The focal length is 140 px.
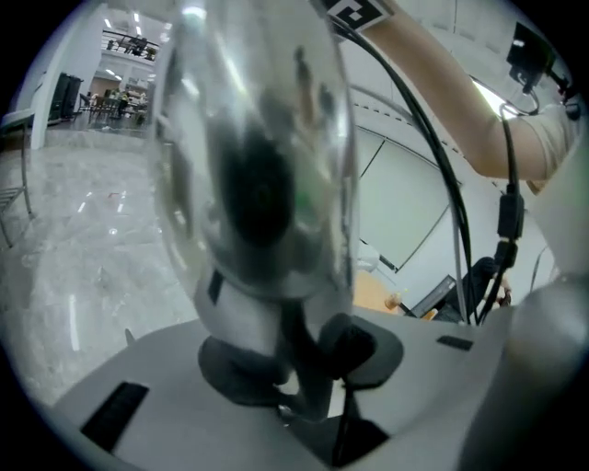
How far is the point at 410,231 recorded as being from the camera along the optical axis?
7.037 feet

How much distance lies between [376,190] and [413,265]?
5.103 ft

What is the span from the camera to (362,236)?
2.64m

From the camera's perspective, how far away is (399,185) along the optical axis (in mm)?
2188

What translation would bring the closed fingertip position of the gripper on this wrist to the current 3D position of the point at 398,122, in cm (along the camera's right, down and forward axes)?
(188.7, -213.6, 172.1)

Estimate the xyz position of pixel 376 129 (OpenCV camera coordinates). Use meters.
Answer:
(1.615, -2.137, 2.210)

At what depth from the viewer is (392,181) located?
225.5 cm

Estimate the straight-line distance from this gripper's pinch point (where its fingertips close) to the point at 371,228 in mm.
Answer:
2818

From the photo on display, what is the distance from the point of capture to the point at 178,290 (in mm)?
663

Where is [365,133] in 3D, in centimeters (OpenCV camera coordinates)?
(144.5, -212.5, 240.1)

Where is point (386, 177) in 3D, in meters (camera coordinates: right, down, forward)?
(1.718, -1.094, 2.301)

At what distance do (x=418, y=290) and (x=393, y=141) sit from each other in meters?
2.89

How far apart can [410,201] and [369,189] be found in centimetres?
81.9

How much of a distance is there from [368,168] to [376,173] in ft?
0.63

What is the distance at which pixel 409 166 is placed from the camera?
6.702 ft

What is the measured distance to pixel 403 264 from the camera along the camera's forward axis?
2.23 meters

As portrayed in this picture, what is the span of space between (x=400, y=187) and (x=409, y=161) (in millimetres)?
556

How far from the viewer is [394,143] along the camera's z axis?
2.13 m

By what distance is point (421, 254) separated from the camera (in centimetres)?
196.6

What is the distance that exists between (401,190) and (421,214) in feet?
1.90
